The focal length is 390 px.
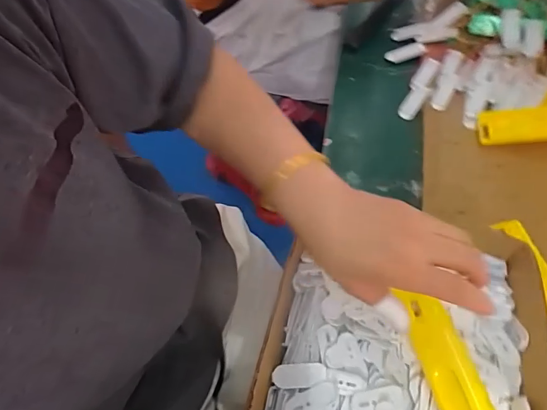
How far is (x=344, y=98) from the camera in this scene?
0.573m

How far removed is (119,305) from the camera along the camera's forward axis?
26.0cm

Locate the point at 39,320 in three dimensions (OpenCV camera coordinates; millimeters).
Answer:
(-130, 64, 218)

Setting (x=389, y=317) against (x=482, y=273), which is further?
(x=389, y=317)

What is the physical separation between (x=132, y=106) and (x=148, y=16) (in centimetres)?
7.9

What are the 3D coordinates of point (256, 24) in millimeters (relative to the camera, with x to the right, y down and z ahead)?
(-34, -357, 779)

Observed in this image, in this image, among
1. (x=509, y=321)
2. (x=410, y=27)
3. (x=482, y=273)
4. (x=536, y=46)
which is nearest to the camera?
(x=482, y=273)

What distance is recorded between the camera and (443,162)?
522 mm

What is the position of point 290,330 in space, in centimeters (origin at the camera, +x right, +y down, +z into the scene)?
(1.6, 12.2, 38.3)

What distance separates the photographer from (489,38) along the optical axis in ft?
1.865

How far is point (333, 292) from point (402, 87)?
34.3cm

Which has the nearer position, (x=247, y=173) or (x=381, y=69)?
(x=247, y=173)

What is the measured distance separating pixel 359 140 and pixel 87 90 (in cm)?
37.4

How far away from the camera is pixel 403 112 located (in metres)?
0.552

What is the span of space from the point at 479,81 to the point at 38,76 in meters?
0.542

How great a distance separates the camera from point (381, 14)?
0.657 metres

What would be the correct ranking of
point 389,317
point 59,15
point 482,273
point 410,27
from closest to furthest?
1. point 59,15
2. point 482,273
3. point 389,317
4. point 410,27

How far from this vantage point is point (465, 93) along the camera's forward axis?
1.805ft

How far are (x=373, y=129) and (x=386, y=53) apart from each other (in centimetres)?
14.7

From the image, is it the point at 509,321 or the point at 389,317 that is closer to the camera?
the point at 389,317

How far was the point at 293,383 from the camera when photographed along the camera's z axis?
0.353 meters

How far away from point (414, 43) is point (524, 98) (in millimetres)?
178

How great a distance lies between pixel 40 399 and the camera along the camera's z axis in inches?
9.12
